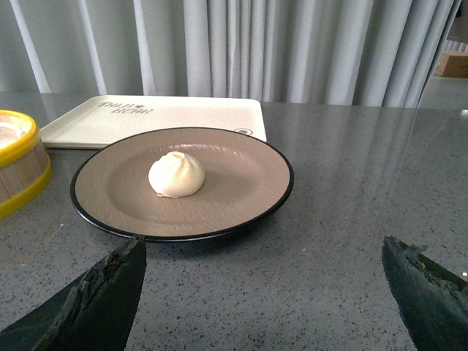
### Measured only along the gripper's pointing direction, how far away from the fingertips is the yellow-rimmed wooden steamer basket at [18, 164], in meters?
0.201 m.

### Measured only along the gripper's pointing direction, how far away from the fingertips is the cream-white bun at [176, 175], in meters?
0.174 m.

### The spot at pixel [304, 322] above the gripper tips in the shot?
No.

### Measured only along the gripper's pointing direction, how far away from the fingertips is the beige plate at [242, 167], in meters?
0.232 m.

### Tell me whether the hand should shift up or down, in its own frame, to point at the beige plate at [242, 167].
In gripper coordinates, the vertical direction toward the beige plate at [242, 167] is down.

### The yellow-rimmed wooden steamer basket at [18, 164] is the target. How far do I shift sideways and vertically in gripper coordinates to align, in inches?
It's 9.5 in to the left and 2.9 in down in the gripper's frame.

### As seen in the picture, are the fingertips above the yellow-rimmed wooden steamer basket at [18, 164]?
No.

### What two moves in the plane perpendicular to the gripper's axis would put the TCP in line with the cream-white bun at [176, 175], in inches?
The in-plane displacement from the gripper axis to the cream-white bun at [176, 175] amounts to 2.6 in to the left and 2.8 in down.

